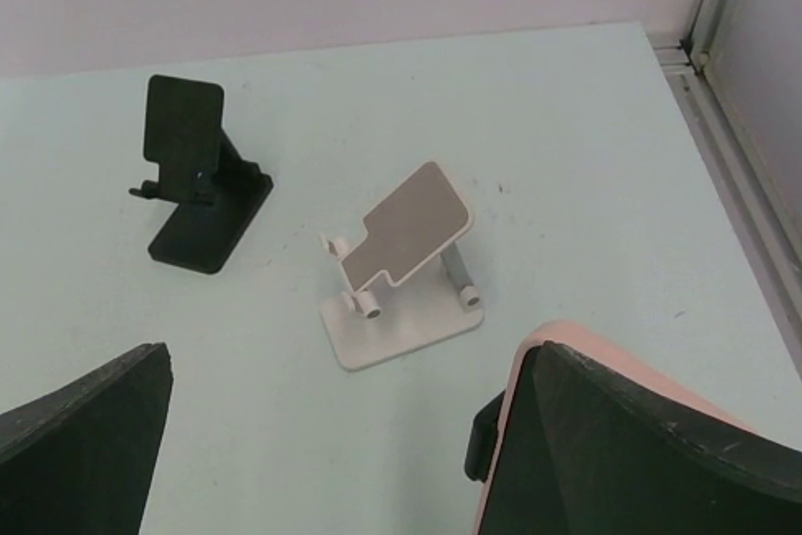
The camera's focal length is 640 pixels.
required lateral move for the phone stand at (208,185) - left
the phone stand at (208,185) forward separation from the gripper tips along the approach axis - 11.6 in
